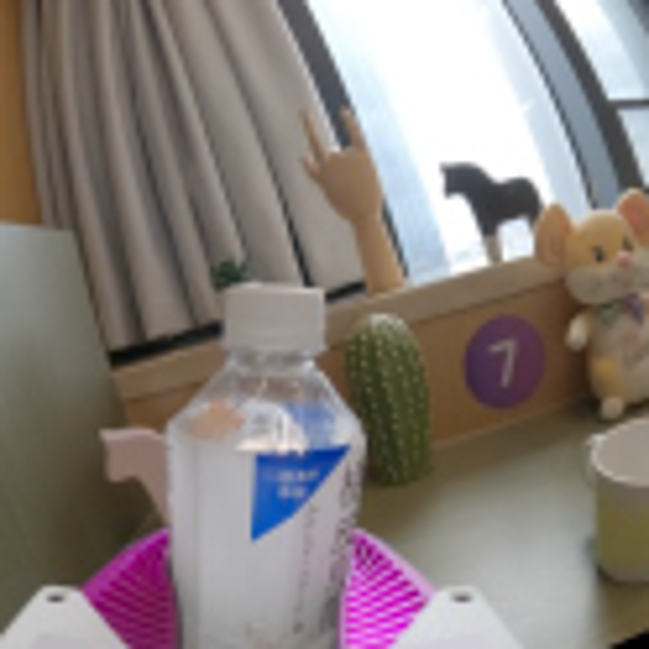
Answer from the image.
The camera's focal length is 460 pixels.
Input: At which pixel can you see the table, and how far away, in metres?
Output: (531,546), 0.303 m
Input: What's the straight distance from the spot at pixel (421,269) over to the spot at pixel (342,274) (metres)? Leave out the unit.
Output: 0.359
